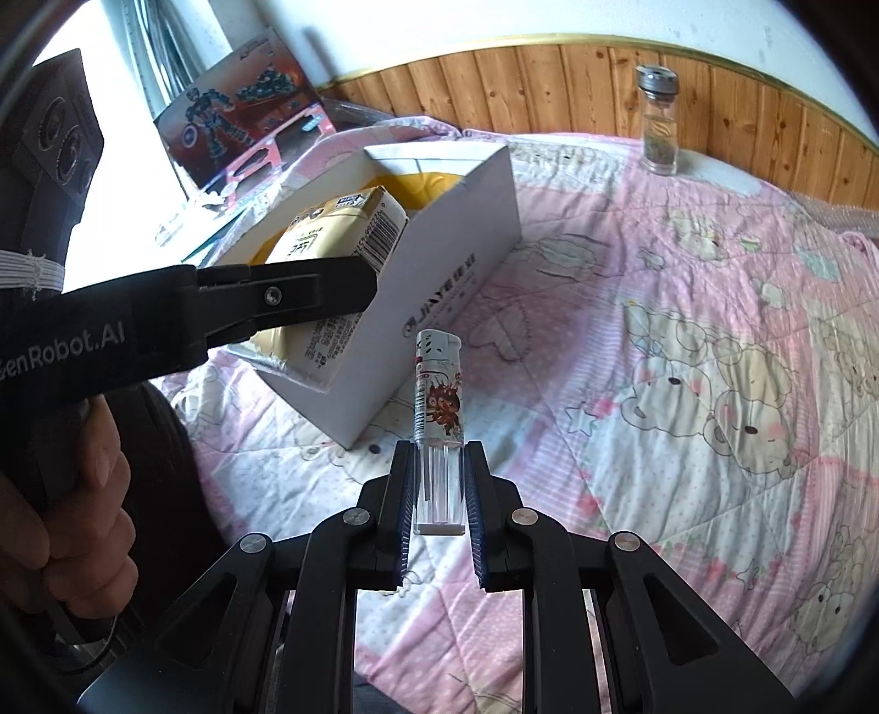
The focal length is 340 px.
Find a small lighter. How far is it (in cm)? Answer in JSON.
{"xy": [438, 353], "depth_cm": 13.9}
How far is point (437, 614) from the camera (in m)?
0.18
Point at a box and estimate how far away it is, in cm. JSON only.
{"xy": [456, 189], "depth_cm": 25.4}
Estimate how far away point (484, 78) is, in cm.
51.6
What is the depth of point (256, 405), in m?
0.34
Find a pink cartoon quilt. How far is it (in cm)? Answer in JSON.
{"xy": [669, 358], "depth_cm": 23.8}
